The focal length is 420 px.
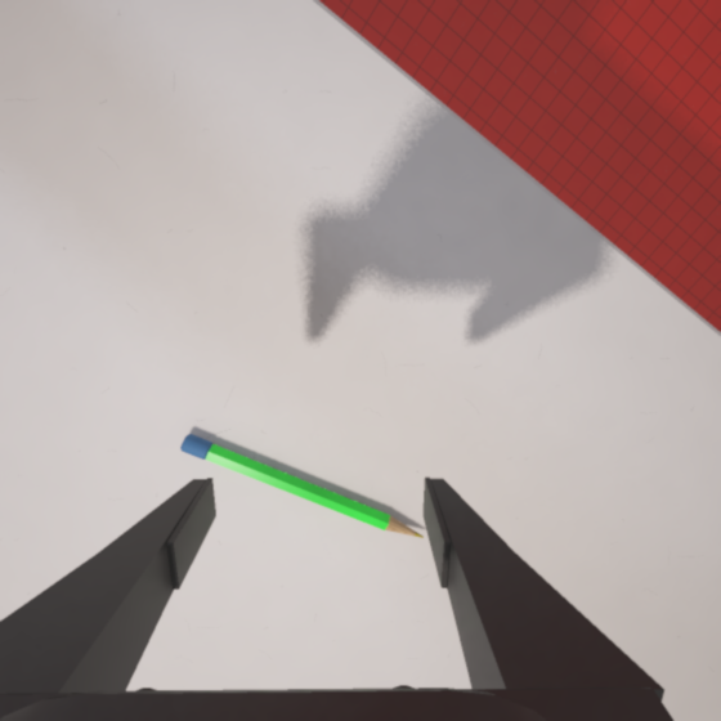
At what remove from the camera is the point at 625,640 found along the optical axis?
249 mm

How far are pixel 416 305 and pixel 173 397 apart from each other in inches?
4.86

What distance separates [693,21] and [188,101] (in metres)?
1.19

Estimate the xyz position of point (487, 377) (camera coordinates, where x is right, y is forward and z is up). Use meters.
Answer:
(0.060, 0.202, -0.008)

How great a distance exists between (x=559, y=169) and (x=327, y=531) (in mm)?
1002

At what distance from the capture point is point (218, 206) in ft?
0.59

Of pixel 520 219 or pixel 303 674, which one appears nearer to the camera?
pixel 520 219

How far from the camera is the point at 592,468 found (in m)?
0.22

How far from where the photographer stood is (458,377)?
7.94 inches

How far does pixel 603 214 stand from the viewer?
97.5cm

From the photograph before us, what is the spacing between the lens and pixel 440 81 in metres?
0.90

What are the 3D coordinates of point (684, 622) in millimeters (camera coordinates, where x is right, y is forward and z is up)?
(187, 245, -152)

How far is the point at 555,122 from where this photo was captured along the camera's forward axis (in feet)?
3.02

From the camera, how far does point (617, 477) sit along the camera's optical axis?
21.8 centimetres

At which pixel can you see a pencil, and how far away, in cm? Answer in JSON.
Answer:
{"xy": [292, 484], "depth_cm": 20.8}

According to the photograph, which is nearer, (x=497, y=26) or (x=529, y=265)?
(x=529, y=265)

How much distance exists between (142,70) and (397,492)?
0.709 ft

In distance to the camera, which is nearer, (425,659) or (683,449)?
(683,449)
